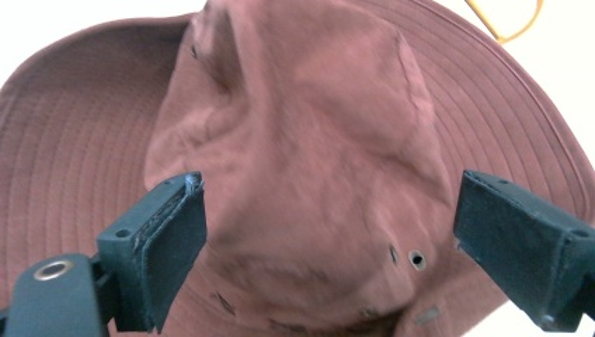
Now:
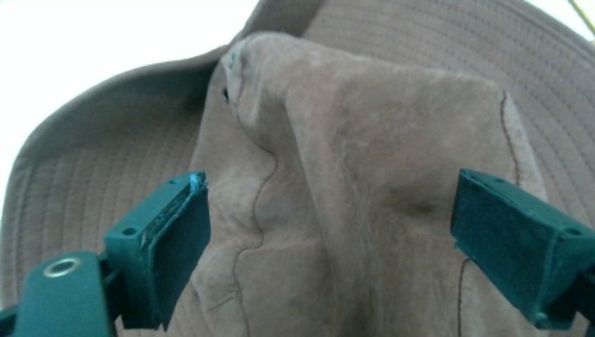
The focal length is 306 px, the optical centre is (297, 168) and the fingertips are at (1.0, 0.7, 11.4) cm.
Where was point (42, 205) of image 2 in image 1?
[20, 133]
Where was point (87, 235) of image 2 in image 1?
[58, 168]
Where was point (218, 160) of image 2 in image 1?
[184, 107]
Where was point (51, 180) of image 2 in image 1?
[31, 112]
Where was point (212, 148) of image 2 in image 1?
[180, 96]
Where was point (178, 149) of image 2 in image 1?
[150, 108]
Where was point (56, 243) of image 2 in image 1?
[28, 169]
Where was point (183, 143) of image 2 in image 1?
[154, 104]
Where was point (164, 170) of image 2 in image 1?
[136, 124]
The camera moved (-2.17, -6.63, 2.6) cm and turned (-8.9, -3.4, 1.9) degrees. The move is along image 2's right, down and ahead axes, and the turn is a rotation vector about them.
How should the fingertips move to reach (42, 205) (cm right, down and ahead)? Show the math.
In image 1: (20, 133)
Lens distortion: small
Corrected for the turn = (20, 133) rotated by (8.9, 3.4, -1.9) degrees = (43, 95)
Parallax in y = 95 - 205 = -110 px
Pixels from centre = 95 - 168 = -73 px
Depth = (focal length * move down - pixels from centre * move ahead) / parallax = (306 * (-6.63) - (-73) * 2.6) / (-110) = (-2028.78 - (-189.8)) / (-110) = -1838.98 / (-110) = 16.7 cm
Right of the camera: about -14.1 cm
Down from the camera: about 2.0 cm
From the fingertips = (right, down, depth) - fingertips = (-14.1, 2.0, 16.7) - (1.0, 0.7, 11.4) = (-15.1, 1.3, 5.3) cm
If I closed now, would that point be between the fingertips? no
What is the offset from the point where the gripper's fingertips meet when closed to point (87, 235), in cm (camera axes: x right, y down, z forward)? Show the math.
In image 1: (58, 168)
Lens distortion: small
Corrected for the turn = (58, 168) rotated by (8.9, 3.4, -1.9) degrees = (83, 129)
Parallax in y = 129 - 235 = -106 px
Pixels from centre = 129 - 168 = -39 px
Depth = (focal length * move down - pixels from centre * move ahead) / parallax = (306 * (-6.63) - (-39) * 2.6) / (-106) = (-2028.78 - (-101.4)) / (-106) = -1927.38 / (-106) = 18.2 cm
Right of the camera = (x - centre x) * depth / focal length = (87 - 297) * 18.2 / 306 = -12.5 cm
Down from the camera = (y - centre y) * depth / focal length = (235 - 168) * 18.2 / 306 = 4.0 cm
From the fingertips = (right, down, depth) - fingertips = (-12.5, 4.0, 18.2) - (1.0, 0.7, 11.4) = (-13.5, 3.3, 6.8) cm
If I closed now, would that point be between the fingertips? no
